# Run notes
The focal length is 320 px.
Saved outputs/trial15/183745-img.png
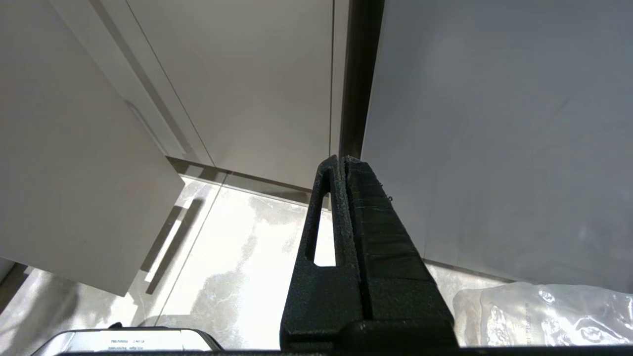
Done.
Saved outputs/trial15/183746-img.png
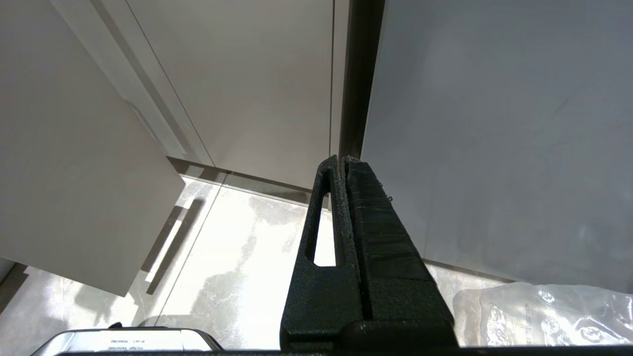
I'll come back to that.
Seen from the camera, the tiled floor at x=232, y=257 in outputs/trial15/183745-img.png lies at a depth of 84.2 cm.
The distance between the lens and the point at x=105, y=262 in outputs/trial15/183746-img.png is 67.8 cm.
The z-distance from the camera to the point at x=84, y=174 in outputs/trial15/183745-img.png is 56.7 cm.
